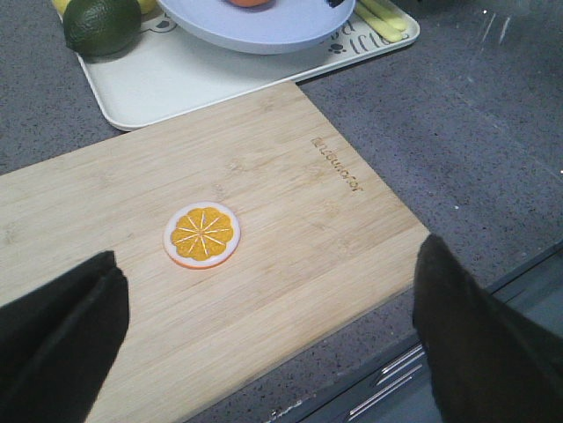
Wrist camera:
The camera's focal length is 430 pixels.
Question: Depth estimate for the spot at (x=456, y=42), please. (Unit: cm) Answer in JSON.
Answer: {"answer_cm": 52.4}

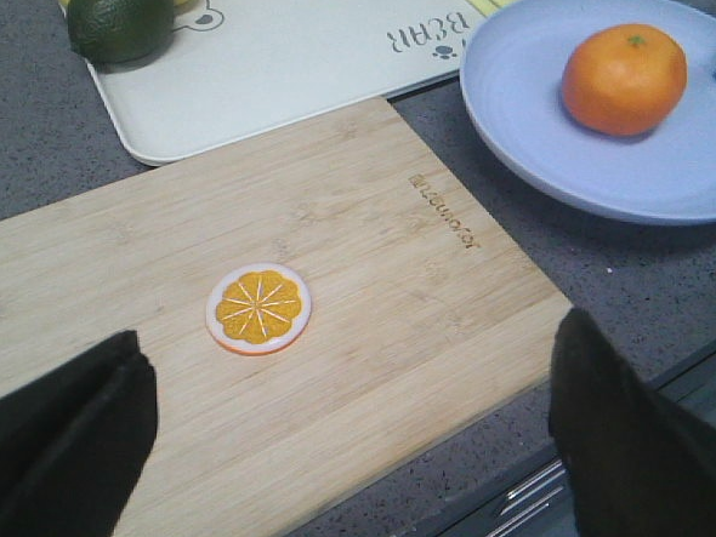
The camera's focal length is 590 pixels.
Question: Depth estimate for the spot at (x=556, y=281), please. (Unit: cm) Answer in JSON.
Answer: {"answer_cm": 36.2}

